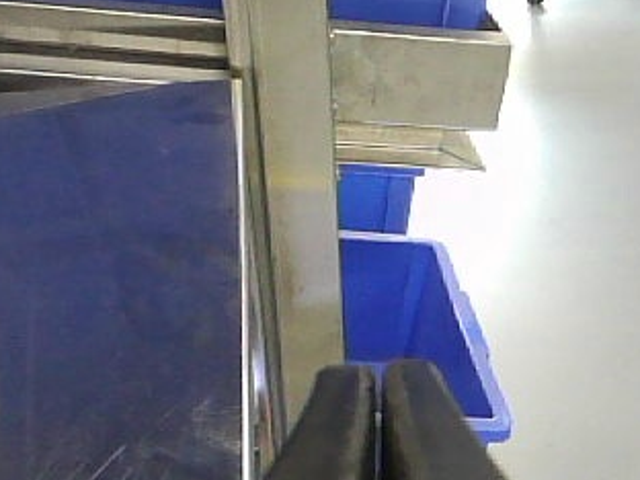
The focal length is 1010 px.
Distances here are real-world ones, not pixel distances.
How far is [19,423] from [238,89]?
30.9 cm

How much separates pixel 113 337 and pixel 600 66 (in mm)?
2552

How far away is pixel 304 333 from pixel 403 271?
54.0 cm

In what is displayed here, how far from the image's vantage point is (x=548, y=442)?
1497 millimetres

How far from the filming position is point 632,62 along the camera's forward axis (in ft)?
9.10

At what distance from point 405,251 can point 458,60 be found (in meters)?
0.57

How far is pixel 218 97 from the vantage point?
61.6cm

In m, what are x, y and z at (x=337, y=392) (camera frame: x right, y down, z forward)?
(0.002, 0.016, 0.107)

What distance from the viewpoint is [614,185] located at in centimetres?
216.2

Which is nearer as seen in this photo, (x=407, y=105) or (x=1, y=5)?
(x=1, y=5)

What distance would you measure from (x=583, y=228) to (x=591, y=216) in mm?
60

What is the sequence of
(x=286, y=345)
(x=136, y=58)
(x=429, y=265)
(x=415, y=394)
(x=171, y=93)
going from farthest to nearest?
1. (x=429, y=265)
2. (x=286, y=345)
3. (x=136, y=58)
4. (x=171, y=93)
5. (x=415, y=394)

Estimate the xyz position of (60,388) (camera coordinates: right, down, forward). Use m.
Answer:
(-0.094, 0.054, 0.381)

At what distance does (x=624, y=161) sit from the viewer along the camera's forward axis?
7.396 ft

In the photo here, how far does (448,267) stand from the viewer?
120.9 centimetres

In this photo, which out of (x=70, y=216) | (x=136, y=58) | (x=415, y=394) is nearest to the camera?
(x=415, y=394)

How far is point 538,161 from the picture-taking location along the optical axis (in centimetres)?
227.6

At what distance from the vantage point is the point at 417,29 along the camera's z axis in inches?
27.88

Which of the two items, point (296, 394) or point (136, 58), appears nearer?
point (136, 58)

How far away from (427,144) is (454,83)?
6.4cm

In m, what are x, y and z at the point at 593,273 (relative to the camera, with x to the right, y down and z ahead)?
(0.508, 0.063, 1.870)

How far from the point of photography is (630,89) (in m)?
2.61

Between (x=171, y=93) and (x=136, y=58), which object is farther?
(x=136, y=58)
